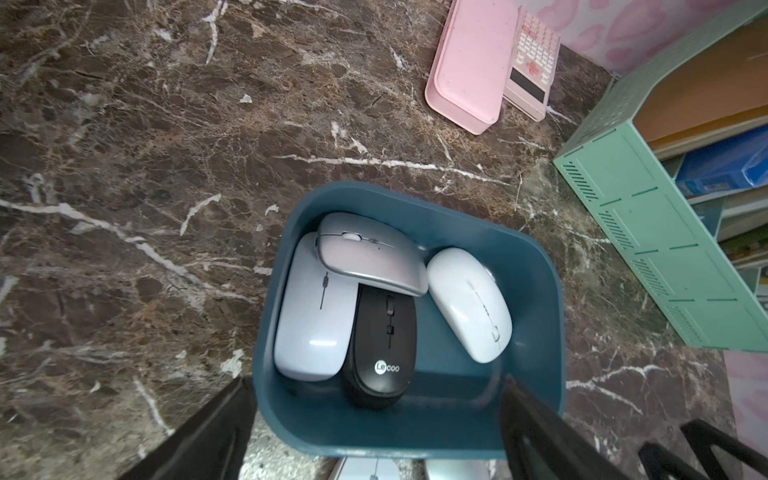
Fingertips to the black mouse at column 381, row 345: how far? 12.1 cm
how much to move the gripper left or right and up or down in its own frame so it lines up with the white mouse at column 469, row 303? 8.7 cm to the right, then 7.2 cm down
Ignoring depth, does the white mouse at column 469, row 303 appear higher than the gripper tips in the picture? yes
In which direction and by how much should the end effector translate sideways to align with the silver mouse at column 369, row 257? 0.4 cm to the left
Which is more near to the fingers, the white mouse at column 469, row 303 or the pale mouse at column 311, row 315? the pale mouse
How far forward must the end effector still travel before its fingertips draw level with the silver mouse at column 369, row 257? 12.0 cm
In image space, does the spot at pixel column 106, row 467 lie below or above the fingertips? below
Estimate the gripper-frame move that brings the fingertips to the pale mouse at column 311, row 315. 4.8 cm to the left, then 5.2 cm down, then 9.5 cm forward
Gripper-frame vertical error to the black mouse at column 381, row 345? 7.8 cm down
